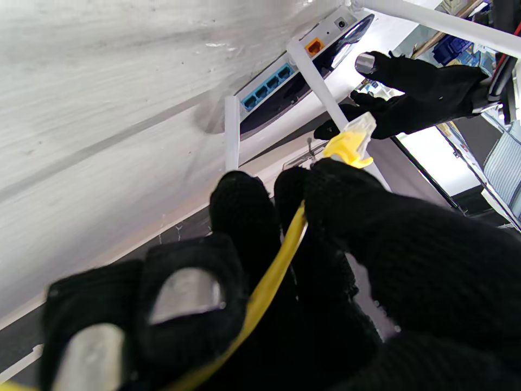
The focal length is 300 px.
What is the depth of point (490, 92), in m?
0.263
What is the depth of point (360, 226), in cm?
6.9
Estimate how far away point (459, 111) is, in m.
0.283
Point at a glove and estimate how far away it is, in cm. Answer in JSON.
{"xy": [438, 88], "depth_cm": 26.2}
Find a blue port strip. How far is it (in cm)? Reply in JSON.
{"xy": [253, 99], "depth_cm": 29.6}
